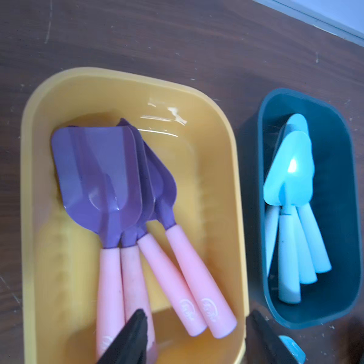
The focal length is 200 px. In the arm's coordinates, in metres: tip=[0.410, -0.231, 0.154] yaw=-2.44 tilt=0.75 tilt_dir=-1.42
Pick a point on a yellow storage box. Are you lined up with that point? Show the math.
Yellow storage box: at (35, 157)
Spot straight below the gripper: (141, 262)
Offset right in the picture ≈ -0.083 m
Offset up in the picture ≈ 0.078 m
Picture right, in the arm's axes = (cos(yaw), sin(yaw)) = (cos(-2.44), sin(-2.44)) = (-0.764, -0.645)
Picture up, in the arm's axes = (-sin(yaw), cos(yaw)) = (0.645, -0.764)
Move = offset right × picture right + offset up × picture up = -0.083 × (-0.764, -0.645) + 0.078 × (0.645, -0.764) = (0.114, -0.006) m
New position = tip + move = (0.410, -0.231) + (0.114, -0.006) = (0.524, -0.237) m
Distance to move = √(0.114² + (-0.006)²) = 0.114 m
Lined up (within 0.02 m)? 0.114 ≥ 0.02, so no
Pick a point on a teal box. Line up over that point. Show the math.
Teal box: at (344, 221)
Spot straight below the gripper: (141, 262)
Offset right in the picture ≈ 0.284 m
Offset up in the picture ≈ 0.037 m
Picture right, in the arm's axes = (cos(yaw), sin(yaw)) = (cos(-2.44), sin(-2.44)) = (-0.764, -0.645)
Picture up, in the arm's axes = (-sin(yaw), cos(yaw)) = (0.645, -0.764)
Move = offset right × picture right + offset up × picture up = 0.284 × (-0.764, -0.645) + 0.037 × (0.645, -0.764) = (-0.193, -0.211) m
New position = tip + move = (0.410, -0.231) + (-0.193, -0.211) = (0.217, -0.442) m
Distance to move = √((-0.193)² + (-0.211)²) = 0.286 m
Lined up before the move (within 0.02 m)? 0.286 ≥ 0.02, so no
